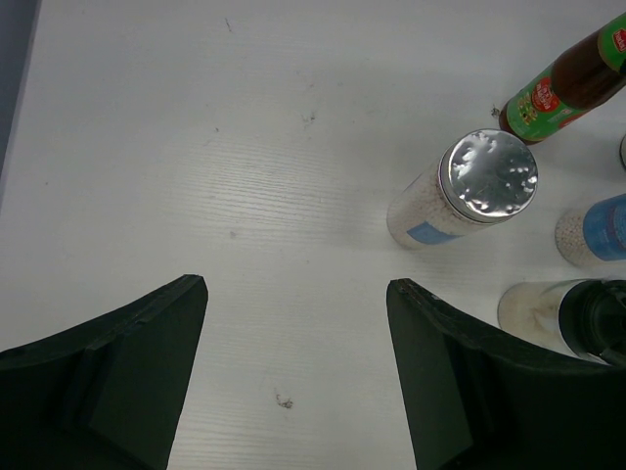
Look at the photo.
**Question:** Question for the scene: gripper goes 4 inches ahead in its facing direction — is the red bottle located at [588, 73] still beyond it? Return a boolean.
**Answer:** true

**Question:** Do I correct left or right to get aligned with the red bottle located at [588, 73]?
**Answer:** right

